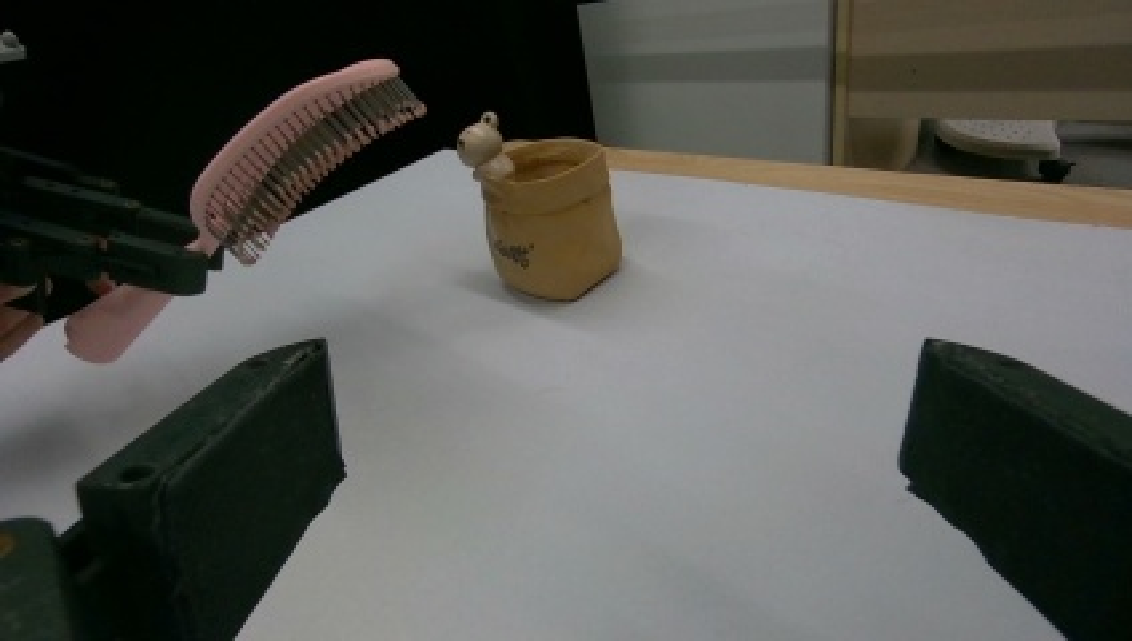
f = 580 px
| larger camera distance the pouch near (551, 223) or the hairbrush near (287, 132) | The pouch |
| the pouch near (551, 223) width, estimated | 7.3 cm |
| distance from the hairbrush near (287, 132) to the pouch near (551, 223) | 13.4 cm |
